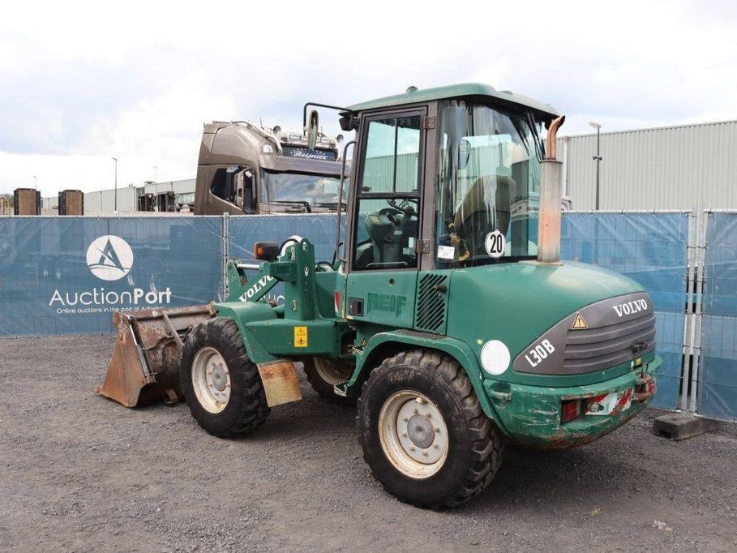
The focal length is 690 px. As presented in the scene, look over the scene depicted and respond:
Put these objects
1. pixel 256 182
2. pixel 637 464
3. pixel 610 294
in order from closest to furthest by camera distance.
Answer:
pixel 610 294 < pixel 637 464 < pixel 256 182

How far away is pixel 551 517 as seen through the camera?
14.7 ft

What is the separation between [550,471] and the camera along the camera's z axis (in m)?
5.23

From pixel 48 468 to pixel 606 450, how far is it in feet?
14.6

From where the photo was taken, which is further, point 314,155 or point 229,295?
point 314,155

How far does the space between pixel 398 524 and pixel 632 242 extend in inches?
164

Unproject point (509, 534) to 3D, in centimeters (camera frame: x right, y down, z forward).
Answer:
(86, 158, 422)

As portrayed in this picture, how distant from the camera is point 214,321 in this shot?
6083 millimetres

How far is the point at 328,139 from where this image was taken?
1464 centimetres

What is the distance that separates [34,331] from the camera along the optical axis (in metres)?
10.6

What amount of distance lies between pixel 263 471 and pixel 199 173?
9.89 m

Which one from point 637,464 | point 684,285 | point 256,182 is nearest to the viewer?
point 637,464

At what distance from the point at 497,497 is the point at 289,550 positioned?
1.53m

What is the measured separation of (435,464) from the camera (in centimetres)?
453

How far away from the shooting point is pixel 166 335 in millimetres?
7066

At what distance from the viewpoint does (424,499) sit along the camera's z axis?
4.48 meters

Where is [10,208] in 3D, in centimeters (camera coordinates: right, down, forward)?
(-1013, -192, 1983)

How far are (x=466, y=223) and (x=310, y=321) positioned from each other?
1.82m

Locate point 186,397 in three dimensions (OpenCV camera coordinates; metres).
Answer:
(-1.65, 1.10, 6.31)

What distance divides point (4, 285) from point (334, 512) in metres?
8.03

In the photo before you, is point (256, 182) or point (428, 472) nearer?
point (428, 472)

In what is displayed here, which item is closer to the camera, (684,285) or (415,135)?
(415,135)

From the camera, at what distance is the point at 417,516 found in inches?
176
